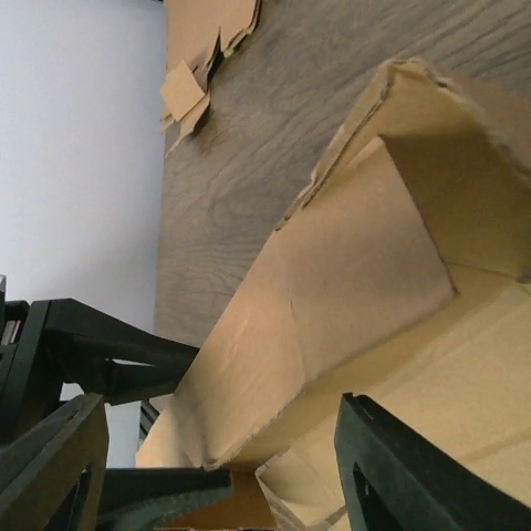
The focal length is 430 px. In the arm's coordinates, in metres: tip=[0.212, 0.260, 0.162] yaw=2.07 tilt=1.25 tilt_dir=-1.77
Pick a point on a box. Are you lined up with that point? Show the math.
Box: at (392, 259)
Going straight down, the gripper lands: right of the picture
Error right in the picture ≈ 0.026 m (as if seen from straight overhead; perspective puts the point's pixel left of the landing spot)
Error up in the picture ≈ 0.034 m
Picture right, in the arm's axes = (cos(yaw), sin(yaw)) = (cos(2.07), sin(2.07)) = (-0.479, 0.878)
Picture up, in the arm's axes = (-sin(yaw), cos(yaw)) = (-0.878, -0.479)
Move = error right · picture right + error up · picture up = 0.026 · (-0.479, 0.878) + 0.034 · (-0.878, -0.479) = (-0.042, 0.007) m
Goal = tip + move = (0.212, 0.260) + (-0.042, 0.007) = (0.170, 0.267) m
Distance to move = √((-0.042)² + 0.007²) = 0.043 m
Lined up (within 0.02 m)? 0.043 ≥ 0.02, so no
